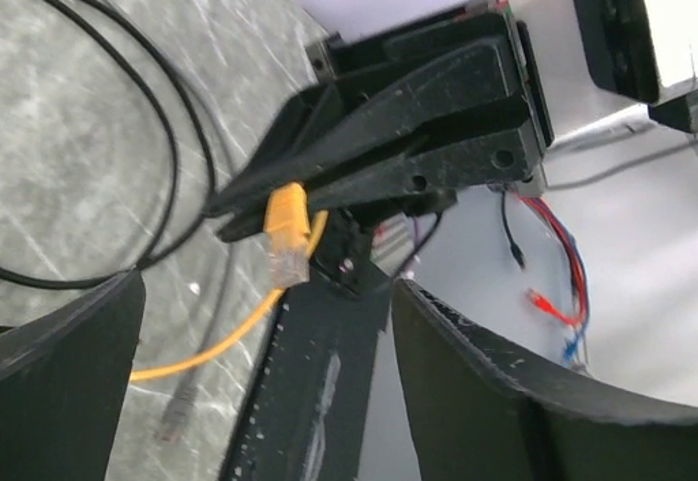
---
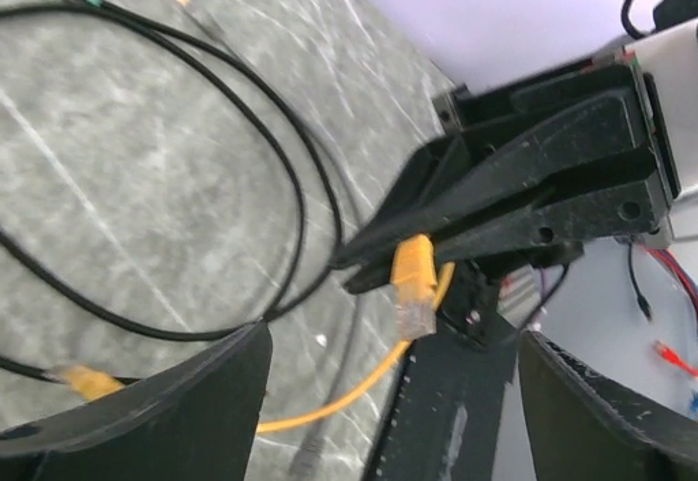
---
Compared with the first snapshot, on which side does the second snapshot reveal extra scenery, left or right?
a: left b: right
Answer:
a
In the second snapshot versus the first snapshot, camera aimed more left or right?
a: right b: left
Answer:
b
